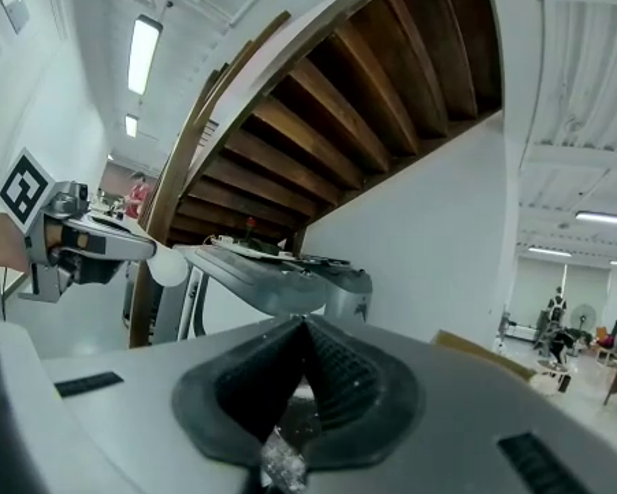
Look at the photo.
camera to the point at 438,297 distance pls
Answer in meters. 1.337
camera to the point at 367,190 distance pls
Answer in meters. 1.758
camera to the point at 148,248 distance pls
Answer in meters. 0.208
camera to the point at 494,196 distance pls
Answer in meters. 1.134
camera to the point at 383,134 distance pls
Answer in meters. 1.313
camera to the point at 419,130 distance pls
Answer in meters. 1.333
